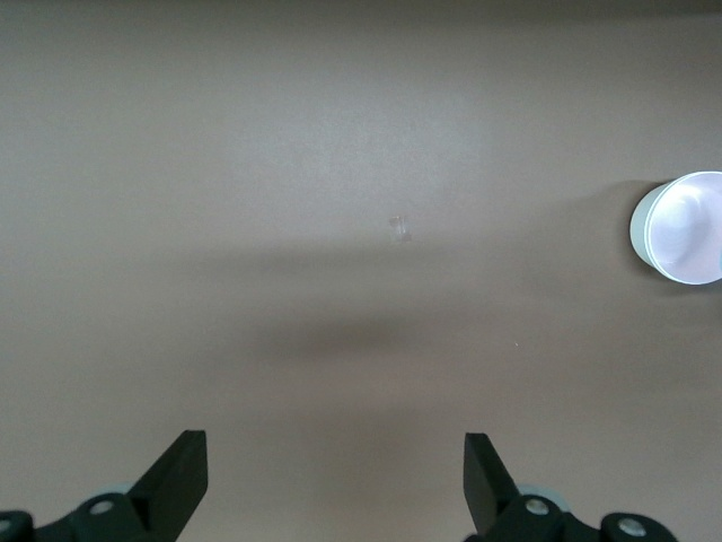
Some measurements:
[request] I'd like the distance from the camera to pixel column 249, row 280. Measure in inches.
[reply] 20.0 in
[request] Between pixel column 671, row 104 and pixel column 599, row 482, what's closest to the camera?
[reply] pixel column 671, row 104
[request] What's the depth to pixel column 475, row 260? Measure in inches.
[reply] 20.2 in
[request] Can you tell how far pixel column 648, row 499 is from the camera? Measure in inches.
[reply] 22.7 in
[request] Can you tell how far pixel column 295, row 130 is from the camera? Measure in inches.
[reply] 18.9 in
